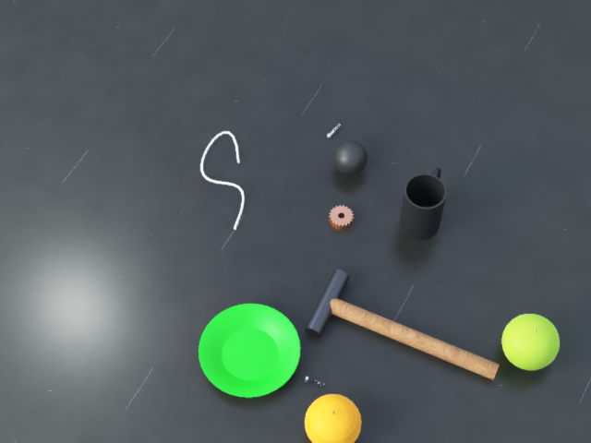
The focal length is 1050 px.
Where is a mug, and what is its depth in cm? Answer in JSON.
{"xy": [426, 197], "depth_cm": 169.3}
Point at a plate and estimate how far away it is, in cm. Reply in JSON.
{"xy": [249, 350], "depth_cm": 159.1}
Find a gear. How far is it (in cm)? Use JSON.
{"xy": [343, 214], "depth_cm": 170.5}
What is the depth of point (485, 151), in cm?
177.9
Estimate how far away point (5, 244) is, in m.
1.69
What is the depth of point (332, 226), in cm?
170.3
